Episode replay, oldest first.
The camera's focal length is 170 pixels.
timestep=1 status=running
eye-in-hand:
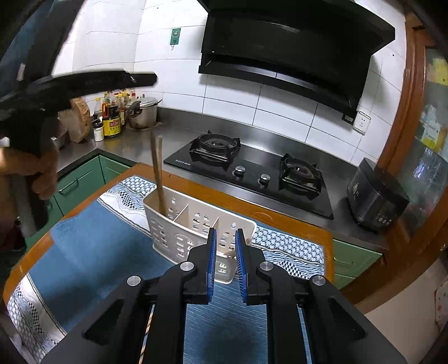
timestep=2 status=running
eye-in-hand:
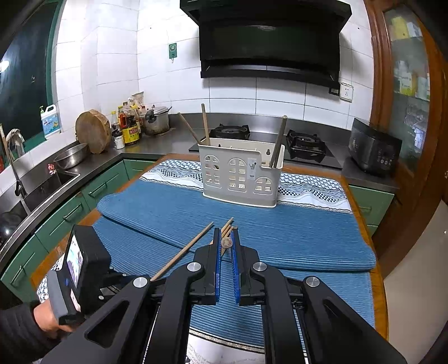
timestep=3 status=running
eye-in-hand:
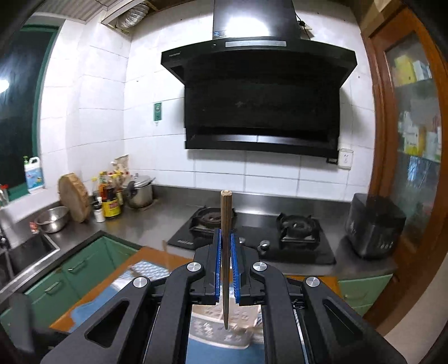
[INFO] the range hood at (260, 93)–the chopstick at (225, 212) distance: 877 millimetres
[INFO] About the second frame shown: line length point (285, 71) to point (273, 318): 1134 millimetres
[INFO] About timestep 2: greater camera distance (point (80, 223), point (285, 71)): point (285, 71)
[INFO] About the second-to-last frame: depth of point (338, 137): 944 millimetres
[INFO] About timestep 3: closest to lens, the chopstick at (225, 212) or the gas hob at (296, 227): the chopstick
